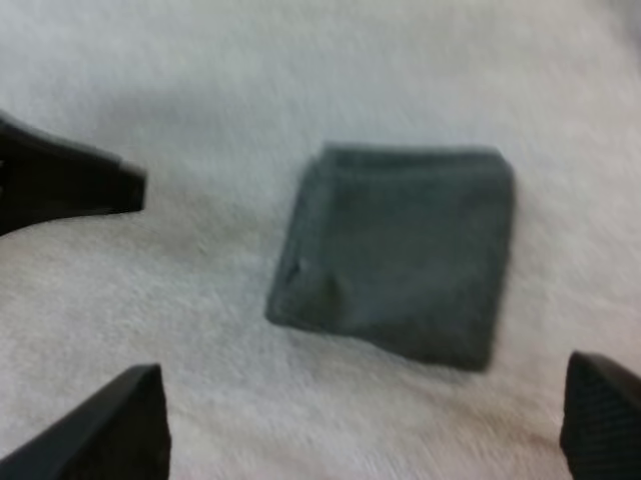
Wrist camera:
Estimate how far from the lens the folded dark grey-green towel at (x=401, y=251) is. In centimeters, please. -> 42.1 cm
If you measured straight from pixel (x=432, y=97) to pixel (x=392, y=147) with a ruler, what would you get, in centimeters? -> 4.9 cm
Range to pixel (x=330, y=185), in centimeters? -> 44.9 cm
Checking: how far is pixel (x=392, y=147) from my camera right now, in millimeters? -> 449 mm
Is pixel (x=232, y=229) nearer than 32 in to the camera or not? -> yes
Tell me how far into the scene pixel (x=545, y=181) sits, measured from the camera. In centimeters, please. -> 41.4 cm
